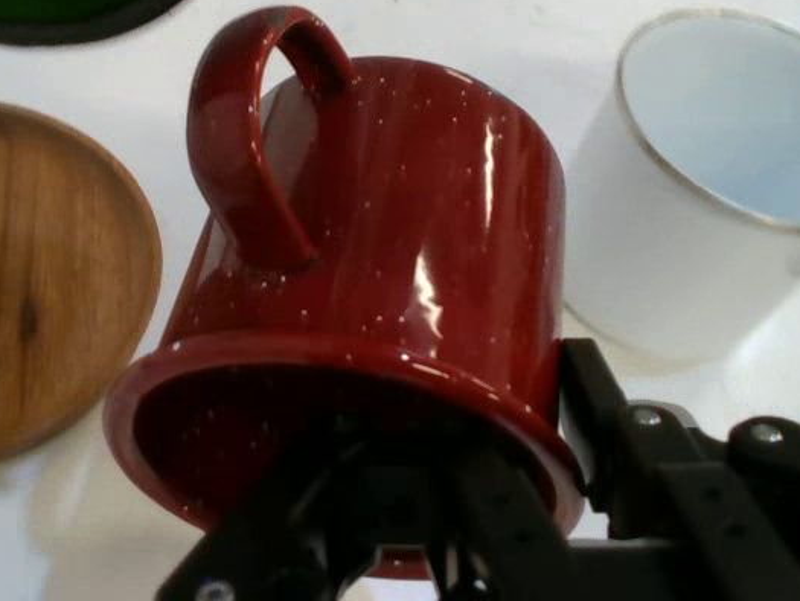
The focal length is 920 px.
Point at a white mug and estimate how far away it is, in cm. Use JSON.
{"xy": [720, 173], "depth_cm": 37.3}
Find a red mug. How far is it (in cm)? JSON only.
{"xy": [374, 276], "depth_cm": 14.1}
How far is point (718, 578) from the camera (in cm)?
9.4
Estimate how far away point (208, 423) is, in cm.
18.7
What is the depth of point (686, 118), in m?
0.374
